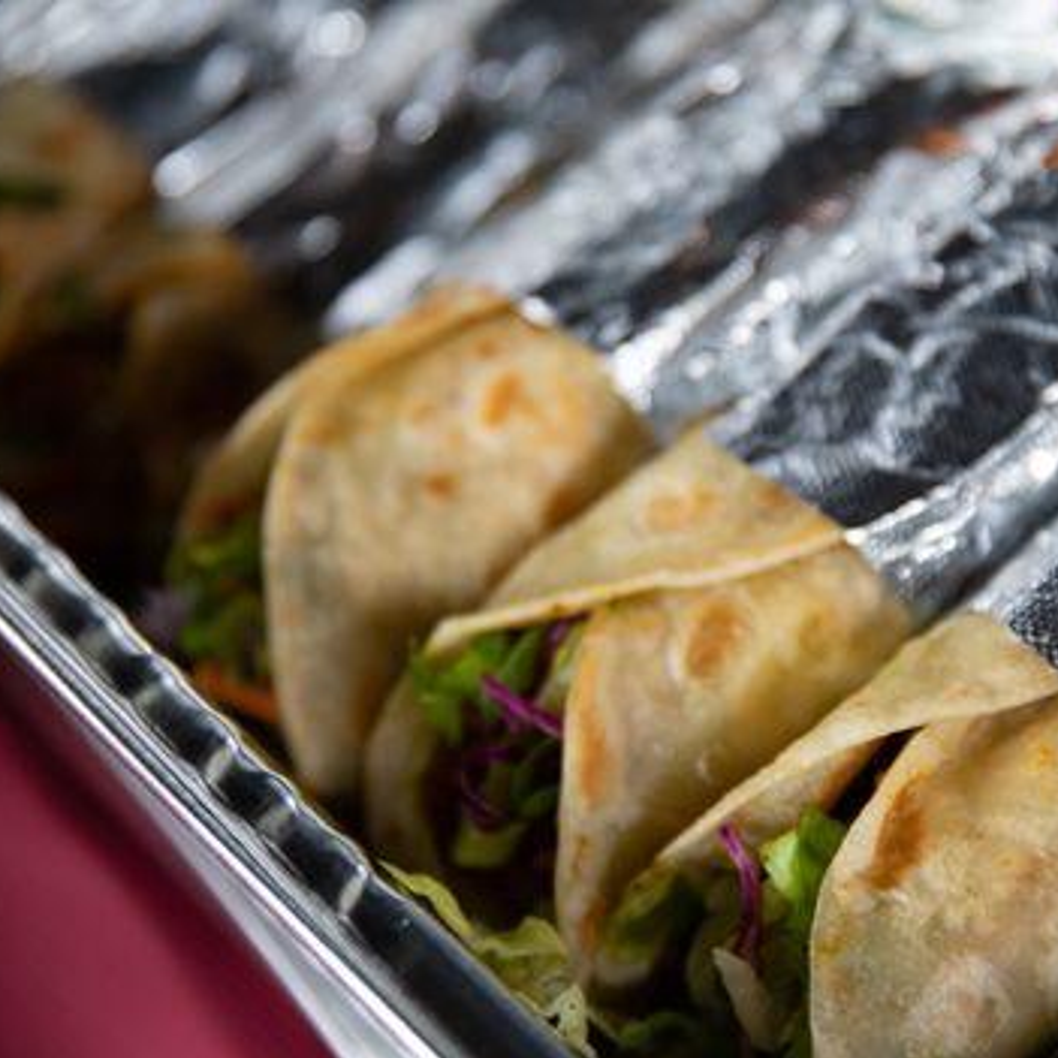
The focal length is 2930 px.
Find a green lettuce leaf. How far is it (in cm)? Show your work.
Location: (513, 960)
Endpoints: (384, 863), (595, 1056)
Size in the image = √((595 - 384)² + (1056 - 863)²) = 286 px
Actual size ≈ 3.4 cm
Depth = focal length × actual size / size in the image = 2930 × 3.4 / 286 = 34.8 cm
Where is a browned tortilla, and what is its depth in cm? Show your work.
Location: (664, 664)
Endpoints: (411, 863), (827, 519)
Size in the image = √((827 - 411)² + (863 - 519)²) = 540 px
Actual size ≈ 6.6 cm
Depth = focal length × actual size / size in the image = 2930 × 6.6 / 540 = 35.8 cm
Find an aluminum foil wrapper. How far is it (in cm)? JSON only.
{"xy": [1044, 318], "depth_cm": 38.1}
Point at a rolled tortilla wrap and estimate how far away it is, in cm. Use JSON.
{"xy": [857, 468], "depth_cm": 36.9}
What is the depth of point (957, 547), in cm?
36.6
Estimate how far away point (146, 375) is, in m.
0.46
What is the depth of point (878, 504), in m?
0.36
